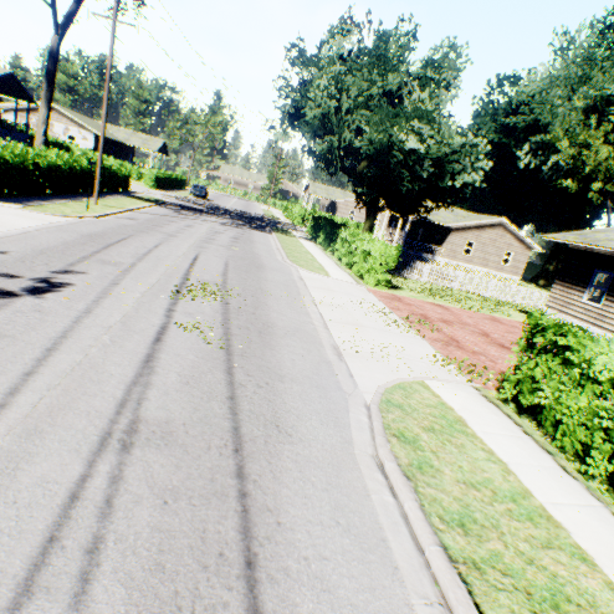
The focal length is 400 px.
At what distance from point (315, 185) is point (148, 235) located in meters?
58.4

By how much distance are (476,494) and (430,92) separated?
24.2 m

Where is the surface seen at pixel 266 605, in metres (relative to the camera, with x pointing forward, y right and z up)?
(3.20, -0.32, -2.41)

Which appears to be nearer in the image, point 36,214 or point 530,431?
point 530,431

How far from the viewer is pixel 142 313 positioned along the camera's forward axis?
28.6 feet

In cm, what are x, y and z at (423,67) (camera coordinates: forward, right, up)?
(2260, 671, 1369)

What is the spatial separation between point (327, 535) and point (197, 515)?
1317 mm

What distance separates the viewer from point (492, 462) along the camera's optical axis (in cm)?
585

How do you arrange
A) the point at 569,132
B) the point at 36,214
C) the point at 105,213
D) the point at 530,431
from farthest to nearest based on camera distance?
1. the point at 569,132
2. the point at 105,213
3. the point at 36,214
4. the point at 530,431

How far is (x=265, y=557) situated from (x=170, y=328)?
5.53 meters

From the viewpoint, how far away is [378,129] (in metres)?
18.3

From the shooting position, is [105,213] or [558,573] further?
[105,213]

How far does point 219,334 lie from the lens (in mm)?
8550

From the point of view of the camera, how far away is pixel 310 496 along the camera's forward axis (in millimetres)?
4504

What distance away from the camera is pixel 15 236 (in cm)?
1228

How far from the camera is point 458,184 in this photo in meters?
22.3

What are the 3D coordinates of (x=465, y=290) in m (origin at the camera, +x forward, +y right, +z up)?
(26.48, 10.87, 1.14)

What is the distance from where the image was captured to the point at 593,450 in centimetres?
618

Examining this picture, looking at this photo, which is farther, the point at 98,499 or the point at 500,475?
the point at 500,475

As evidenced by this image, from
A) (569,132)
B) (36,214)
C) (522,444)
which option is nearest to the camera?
(522,444)

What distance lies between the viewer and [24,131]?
48.1m

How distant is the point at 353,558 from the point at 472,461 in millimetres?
2819

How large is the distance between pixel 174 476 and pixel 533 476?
5.09m
